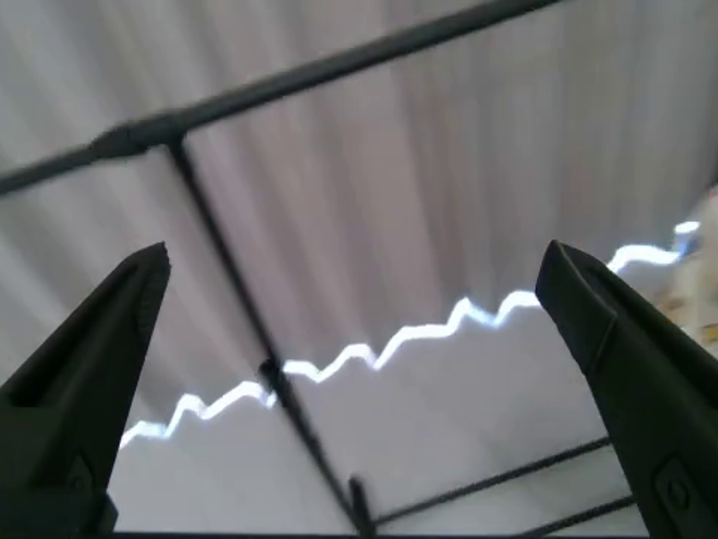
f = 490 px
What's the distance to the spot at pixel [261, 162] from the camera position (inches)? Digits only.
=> 42.6
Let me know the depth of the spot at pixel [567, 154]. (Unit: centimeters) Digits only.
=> 127.9
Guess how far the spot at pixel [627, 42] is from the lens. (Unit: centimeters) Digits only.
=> 112.3
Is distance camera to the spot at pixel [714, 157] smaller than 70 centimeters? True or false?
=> false
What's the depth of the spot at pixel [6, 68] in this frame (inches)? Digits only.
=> 32.5
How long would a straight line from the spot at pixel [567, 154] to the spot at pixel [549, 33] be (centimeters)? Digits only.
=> 32.1
